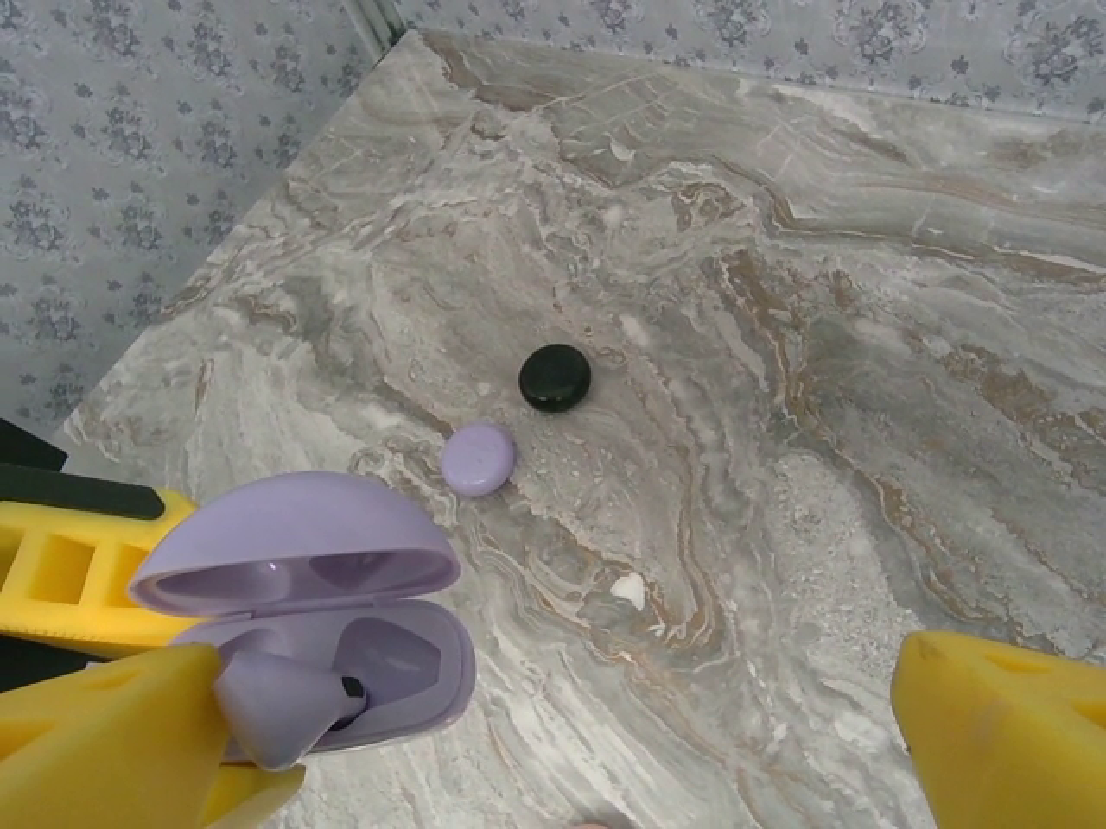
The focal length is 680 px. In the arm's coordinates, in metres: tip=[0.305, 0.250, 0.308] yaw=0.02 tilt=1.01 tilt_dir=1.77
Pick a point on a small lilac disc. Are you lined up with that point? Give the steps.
Small lilac disc: at (477, 456)
Spot straight below the gripper: (726, 776)
Gap right in the picture ≈ -0.131 m
Gap up in the picture ≈ 0.187 m
Picture right, in the arm's axes = (cos(yaw), sin(yaw)) = (cos(0.02), sin(0.02)) = (1.000, 0.020)
Picture up, in the arm's axes = (-sin(yaw), cos(yaw)) = (-0.020, 1.000)
Move = gap right × picture right + gap up × picture up = -0.131 × (1.000, 0.020) + 0.187 × (-0.020, 1.000) = (-0.135, 0.184) m
Goal = tip + move = (0.305, 0.250) + (-0.135, 0.184) = (0.170, 0.434) m
Distance to move = √((-0.135)² + 0.184²) = 0.228 m
Lined up (within 0.02 m)? 0.228 ≥ 0.02, so no
